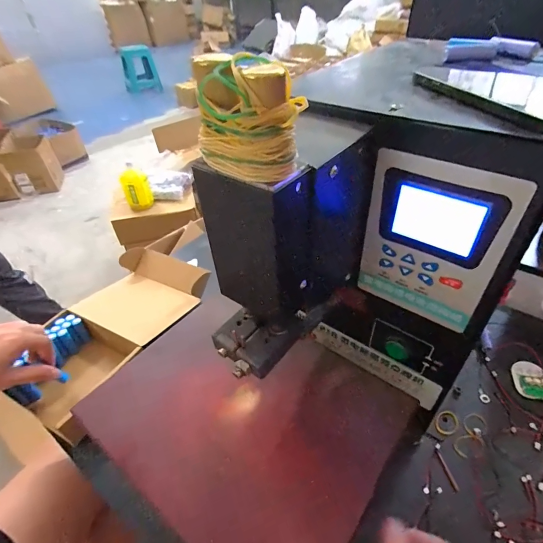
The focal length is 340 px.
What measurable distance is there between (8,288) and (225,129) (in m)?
1.35

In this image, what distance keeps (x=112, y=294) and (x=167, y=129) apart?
4.659 ft

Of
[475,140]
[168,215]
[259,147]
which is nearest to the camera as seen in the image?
[259,147]

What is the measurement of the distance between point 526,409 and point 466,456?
115mm

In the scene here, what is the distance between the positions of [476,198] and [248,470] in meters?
0.29

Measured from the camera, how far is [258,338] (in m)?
0.30

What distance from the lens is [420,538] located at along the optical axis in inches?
11.73

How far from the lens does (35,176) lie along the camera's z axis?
2.29 metres

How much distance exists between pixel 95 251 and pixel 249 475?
2012 millimetres

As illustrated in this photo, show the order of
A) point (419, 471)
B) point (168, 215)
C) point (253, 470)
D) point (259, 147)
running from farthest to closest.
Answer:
point (168, 215) → point (419, 471) → point (253, 470) → point (259, 147)

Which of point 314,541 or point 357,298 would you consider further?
point 357,298

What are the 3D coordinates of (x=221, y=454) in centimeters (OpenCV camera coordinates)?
(-4.4, 16.5, 31.2)

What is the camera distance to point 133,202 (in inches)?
59.08

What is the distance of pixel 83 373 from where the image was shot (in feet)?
1.72

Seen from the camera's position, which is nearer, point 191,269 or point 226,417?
point 226,417

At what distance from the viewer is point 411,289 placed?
315 mm

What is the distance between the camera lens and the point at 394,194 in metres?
0.28

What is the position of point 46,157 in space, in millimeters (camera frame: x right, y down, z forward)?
(-1456, -741, 2276)

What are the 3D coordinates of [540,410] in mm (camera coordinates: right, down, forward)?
(357, 184, 440)

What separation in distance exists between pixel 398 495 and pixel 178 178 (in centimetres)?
150.7

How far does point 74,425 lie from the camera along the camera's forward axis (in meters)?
0.42

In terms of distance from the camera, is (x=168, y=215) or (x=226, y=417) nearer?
(x=226, y=417)

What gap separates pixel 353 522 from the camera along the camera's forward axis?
265 millimetres
